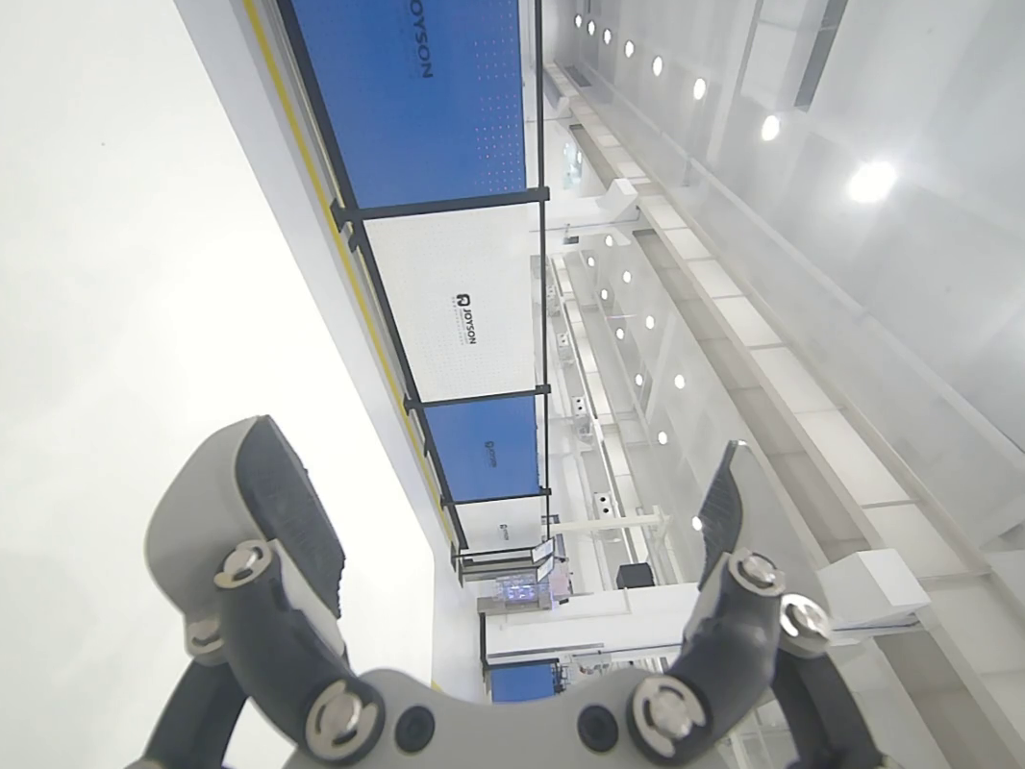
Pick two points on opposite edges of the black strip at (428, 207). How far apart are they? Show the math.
Real size ~ 99.2 cm
Edges: (346, 217), (549, 193)
Size in pixels = sqrt((549 - 346)**2 + (217 - 193)**2) = 204 px
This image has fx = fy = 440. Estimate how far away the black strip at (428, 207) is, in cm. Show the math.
Distance from the camera = focal length * real size / size in pixels = 440 * 99.2 / 204 = 214.0 cm
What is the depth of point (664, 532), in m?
4.915
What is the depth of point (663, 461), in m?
5.357
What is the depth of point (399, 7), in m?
1.703
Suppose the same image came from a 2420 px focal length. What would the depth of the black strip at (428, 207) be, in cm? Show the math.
Distance from the camera = focal length * real size / size in pixels = 2420 * 99.2 / 204 = 1176.8 cm
